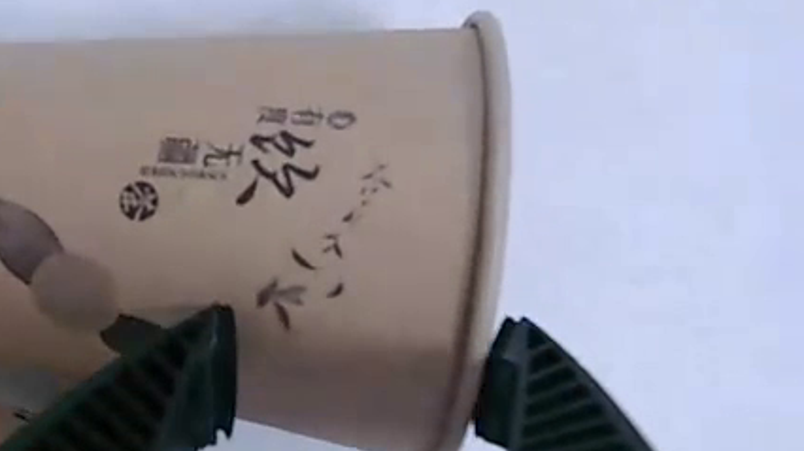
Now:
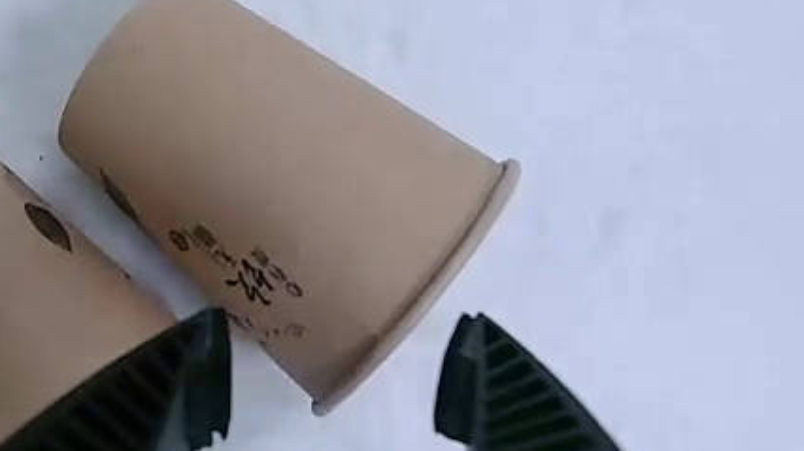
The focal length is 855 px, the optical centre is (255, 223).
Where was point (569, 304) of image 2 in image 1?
out of view
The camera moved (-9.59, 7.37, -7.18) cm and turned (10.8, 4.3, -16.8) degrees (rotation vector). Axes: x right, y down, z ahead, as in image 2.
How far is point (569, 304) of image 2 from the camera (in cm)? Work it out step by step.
In image 1: out of view, so can't triangulate
Depth by eye ≈ 23.7 cm
